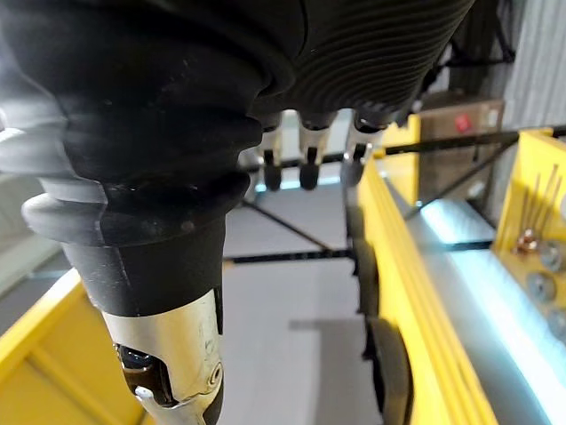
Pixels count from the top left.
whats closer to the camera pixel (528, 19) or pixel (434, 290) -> pixel (434, 290)
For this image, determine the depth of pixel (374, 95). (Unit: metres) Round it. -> 0.08
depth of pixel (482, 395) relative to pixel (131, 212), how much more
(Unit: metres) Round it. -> 0.24
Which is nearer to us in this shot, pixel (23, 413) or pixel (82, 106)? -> pixel (82, 106)
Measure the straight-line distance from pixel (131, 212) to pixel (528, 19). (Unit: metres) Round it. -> 1.56
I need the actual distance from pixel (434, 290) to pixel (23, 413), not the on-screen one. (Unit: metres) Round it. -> 0.70
